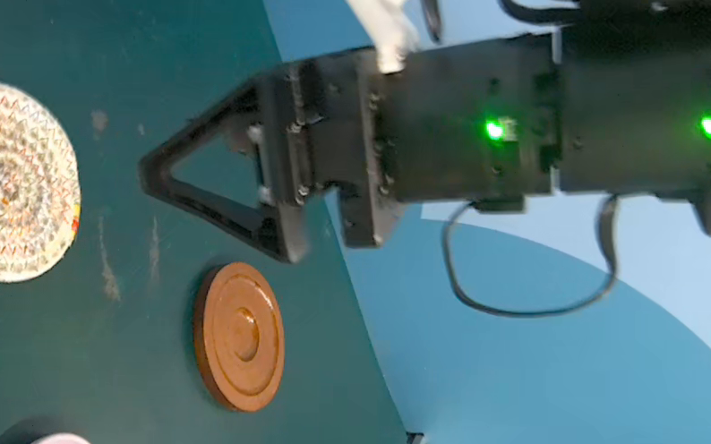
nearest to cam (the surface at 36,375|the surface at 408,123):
The surface at 408,123
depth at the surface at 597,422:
27.8 inches
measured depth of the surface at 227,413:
17.5 inches
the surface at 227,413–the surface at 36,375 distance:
6.8 inches
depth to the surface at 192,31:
19.1 inches
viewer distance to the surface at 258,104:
8.6 inches
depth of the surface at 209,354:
16.6 inches
